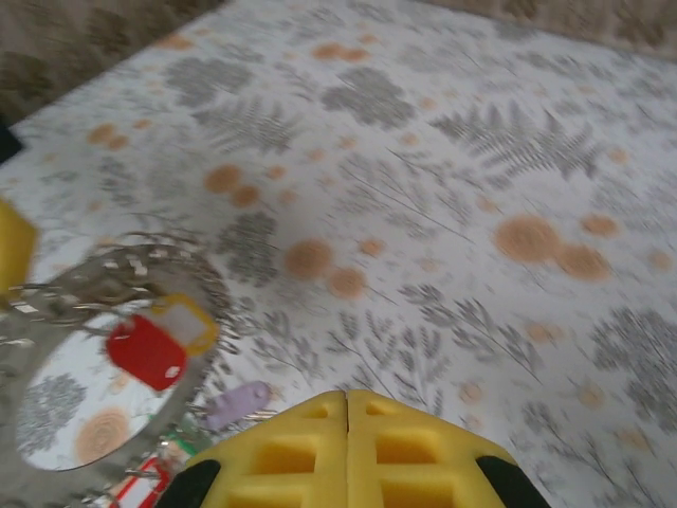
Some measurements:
Q: Is the red tag at pixel [146, 352] less than 45 millimetres in width?
A: Yep
Q: To get the pale lilac tag at pixel [238, 402] to the yellow tag at pixel [188, 319], which way does it have to go in the frame: down or up?
A: up
Q: Against the pale lilac tag at pixel [238, 402], is the red tag at pixel [146, 352] farther from or nearer to the camera? Reply farther or closer.
A: closer
Q: If the red tag at pixel [146, 352] marks the destination, how far should the yellow tag at pixel [188, 319] travel left/right, up/down and forward/back as the camera sees it? Answer in millimetres.
A: 14 left, 13 down and 15 back
